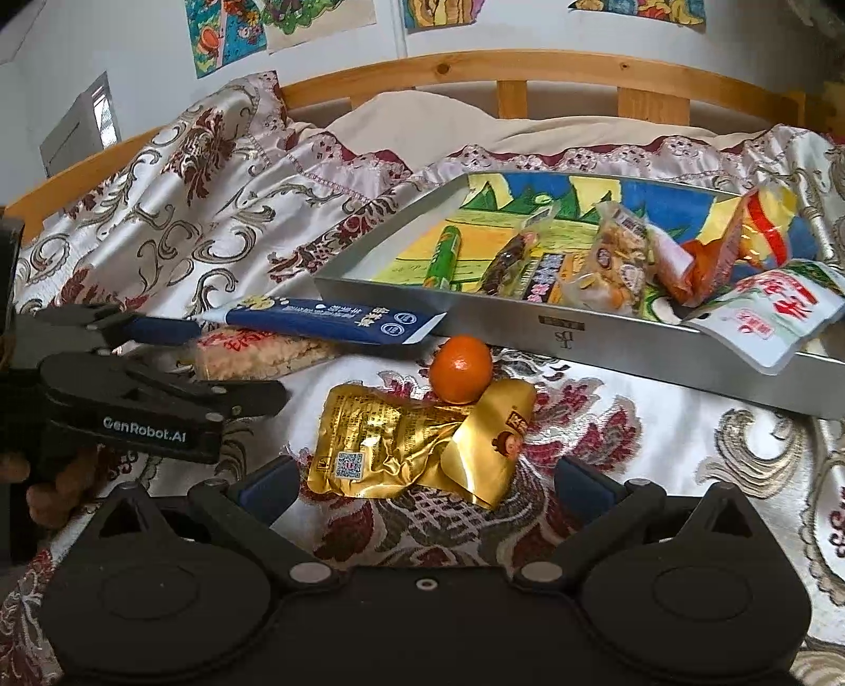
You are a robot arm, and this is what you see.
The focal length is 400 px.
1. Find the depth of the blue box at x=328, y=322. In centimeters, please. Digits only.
21.4
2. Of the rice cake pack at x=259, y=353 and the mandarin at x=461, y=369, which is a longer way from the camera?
rice cake pack
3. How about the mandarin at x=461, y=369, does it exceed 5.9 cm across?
No.
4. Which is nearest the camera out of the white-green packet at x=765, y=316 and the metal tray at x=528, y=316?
white-green packet
